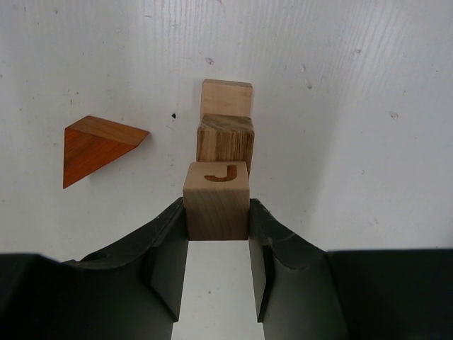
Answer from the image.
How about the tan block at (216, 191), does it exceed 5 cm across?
Nope.

